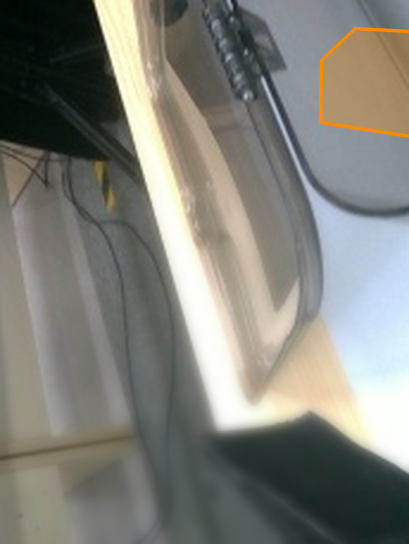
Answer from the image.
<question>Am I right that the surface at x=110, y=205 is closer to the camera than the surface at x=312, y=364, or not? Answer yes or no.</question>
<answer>No.</answer>
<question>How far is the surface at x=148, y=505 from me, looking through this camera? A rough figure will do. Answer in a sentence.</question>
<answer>The range from the camera to the surface at x=148, y=505 is 5 ft.</answer>
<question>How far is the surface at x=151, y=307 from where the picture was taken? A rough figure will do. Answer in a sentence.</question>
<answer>In this image, the depth of the surface at x=151, y=307 is roughly 5 ft.</answer>
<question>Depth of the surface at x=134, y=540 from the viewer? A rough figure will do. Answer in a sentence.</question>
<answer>Seen from the camera, the surface at x=134, y=540 lies at a depth of 5 ft.</answer>
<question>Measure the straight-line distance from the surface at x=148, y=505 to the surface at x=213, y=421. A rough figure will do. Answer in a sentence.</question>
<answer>The distance from the surface at x=148, y=505 to the surface at x=213, y=421 is 1 ft.</answer>
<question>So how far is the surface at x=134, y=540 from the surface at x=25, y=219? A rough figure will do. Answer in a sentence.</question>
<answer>Taking depth into account, the surface at x=134, y=540 and the surface at x=25, y=219 are 4 ft apart.</answer>
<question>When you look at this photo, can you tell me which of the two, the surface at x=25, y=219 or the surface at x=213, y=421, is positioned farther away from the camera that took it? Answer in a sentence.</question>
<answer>Checking the surface at x=25, y=219 against the surface at x=213, y=421, the farther from the camera turns out to be the surface at x=25, y=219.</answer>
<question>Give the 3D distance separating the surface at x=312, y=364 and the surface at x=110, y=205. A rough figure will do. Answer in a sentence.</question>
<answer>From the surface at x=312, y=364 to the surface at x=110, y=205 it is 5 ft.</answer>
